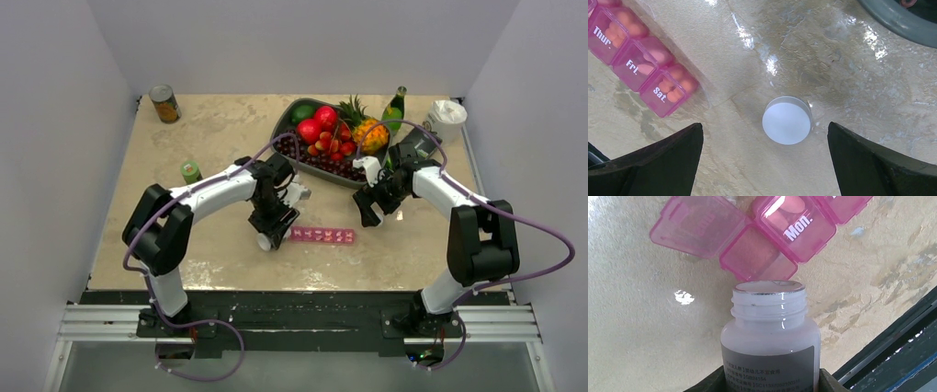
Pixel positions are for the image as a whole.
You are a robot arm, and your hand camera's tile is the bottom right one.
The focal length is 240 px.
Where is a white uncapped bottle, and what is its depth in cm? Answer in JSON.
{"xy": [770, 382], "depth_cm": 10.5}
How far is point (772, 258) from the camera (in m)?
0.133
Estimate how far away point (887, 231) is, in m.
0.164
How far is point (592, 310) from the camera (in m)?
0.137
